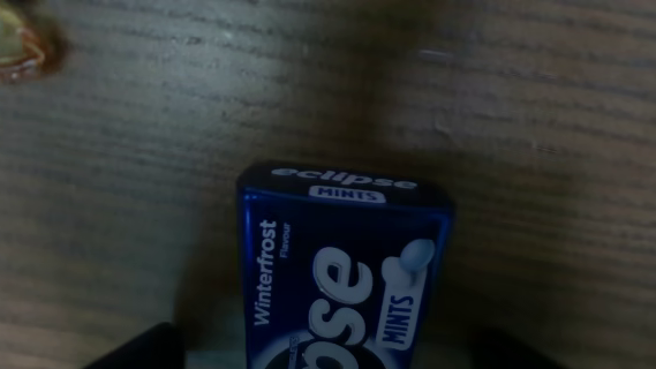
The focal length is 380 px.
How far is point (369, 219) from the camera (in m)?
0.067
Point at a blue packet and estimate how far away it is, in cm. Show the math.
Position in the image: (347, 230)
Endpoints: (243, 288), (431, 288)
Size in pixels = 431 - 243 = 188 px
Physical size: about 3.6 cm
Distance from the camera = focal length * physical size / size in pixels = 380 * 3.6 / 188 = 7.3 cm
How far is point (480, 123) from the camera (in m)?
0.081
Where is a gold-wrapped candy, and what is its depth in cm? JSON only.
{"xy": [10, 47], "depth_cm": 7.4}
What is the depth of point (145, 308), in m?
0.097
